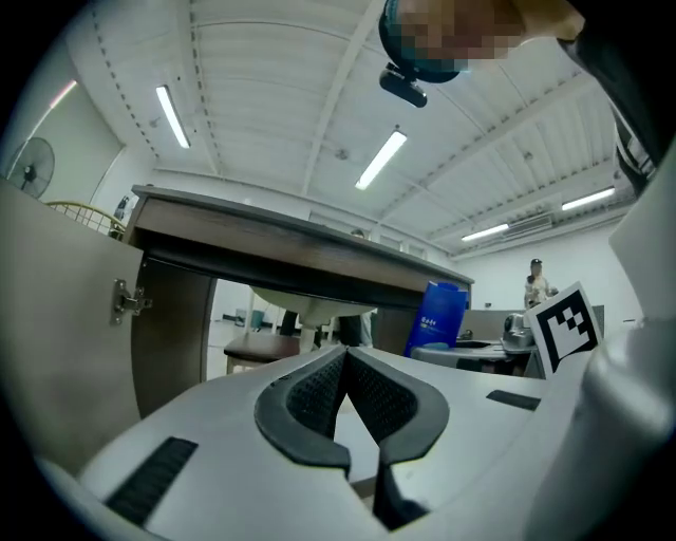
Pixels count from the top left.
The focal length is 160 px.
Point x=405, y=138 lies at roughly 1.44 m from the camera.
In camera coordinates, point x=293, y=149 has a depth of 2.17 m.
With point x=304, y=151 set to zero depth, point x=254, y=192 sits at 0.64 m.
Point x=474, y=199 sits 2.27 m from the camera.
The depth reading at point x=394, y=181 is 2.49 m.
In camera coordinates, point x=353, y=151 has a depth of 2.07 m.
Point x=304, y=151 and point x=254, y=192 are 1.39 m apart.
